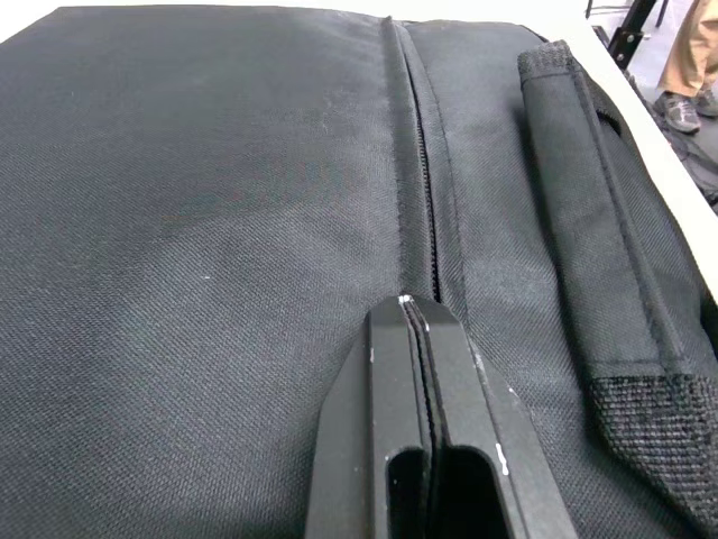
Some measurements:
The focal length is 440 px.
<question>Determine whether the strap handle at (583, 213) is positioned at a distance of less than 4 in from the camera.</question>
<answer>No</answer>
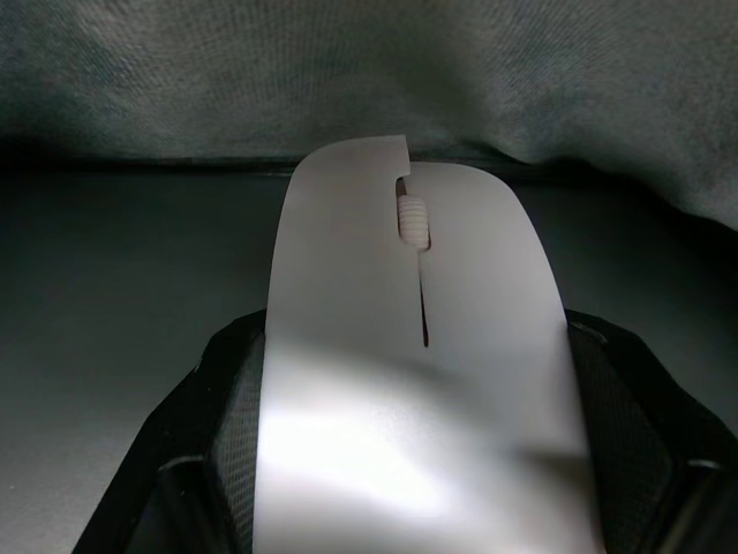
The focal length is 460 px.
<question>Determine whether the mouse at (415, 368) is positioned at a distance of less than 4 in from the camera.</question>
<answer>Yes</answer>
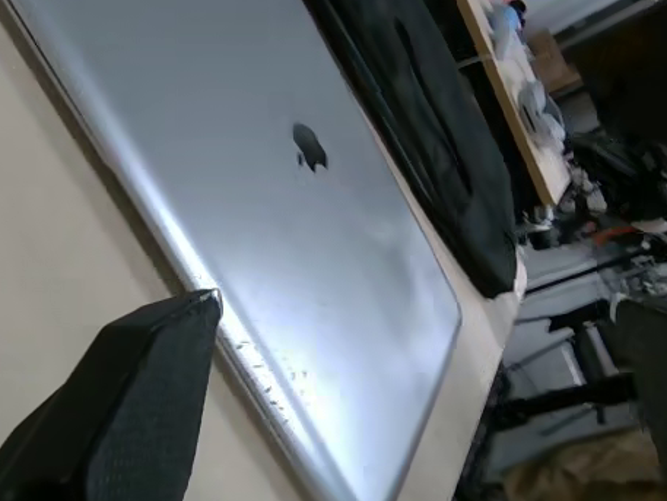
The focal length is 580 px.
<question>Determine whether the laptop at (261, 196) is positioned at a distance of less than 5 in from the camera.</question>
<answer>No</answer>
